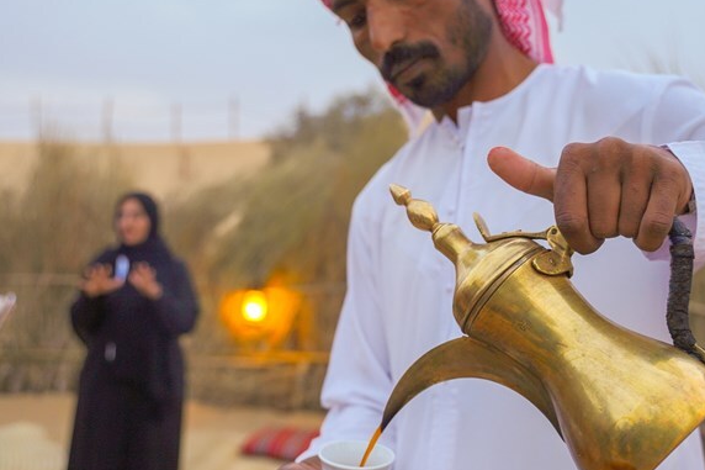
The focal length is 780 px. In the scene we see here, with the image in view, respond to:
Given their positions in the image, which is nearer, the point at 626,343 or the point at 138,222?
the point at 626,343

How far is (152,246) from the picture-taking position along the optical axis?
4.63 m

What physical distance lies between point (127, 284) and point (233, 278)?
392 cm

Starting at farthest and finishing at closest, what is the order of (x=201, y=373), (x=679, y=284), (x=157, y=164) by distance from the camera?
(x=157, y=164), (x=201, y=373), (x=679, y=284)

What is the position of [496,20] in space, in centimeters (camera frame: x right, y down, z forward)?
(30, -44, 162)

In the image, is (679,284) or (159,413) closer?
(679,284)

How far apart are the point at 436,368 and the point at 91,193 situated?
847cm

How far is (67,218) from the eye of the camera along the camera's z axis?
8784 millimetres

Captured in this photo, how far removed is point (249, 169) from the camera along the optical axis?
11161 millimetres

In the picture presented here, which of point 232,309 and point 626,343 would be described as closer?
point 626,343

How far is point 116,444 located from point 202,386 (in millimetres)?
4000

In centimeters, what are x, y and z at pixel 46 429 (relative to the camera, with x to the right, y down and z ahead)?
(-296, 189, 765)

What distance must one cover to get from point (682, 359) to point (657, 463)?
126 mm

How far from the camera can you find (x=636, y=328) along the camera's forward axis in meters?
1.32

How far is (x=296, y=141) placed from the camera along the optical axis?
49.0 ft

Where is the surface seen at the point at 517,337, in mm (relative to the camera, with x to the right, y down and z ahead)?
(199, 124, 932)

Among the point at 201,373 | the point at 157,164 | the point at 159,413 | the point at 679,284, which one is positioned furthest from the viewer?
the point at 157,164

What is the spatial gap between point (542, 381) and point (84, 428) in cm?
402

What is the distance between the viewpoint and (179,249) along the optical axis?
9.13 metres

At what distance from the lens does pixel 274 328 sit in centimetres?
818

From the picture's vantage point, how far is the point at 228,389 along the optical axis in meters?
8.41

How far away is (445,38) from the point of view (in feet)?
4.86

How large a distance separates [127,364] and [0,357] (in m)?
4.91
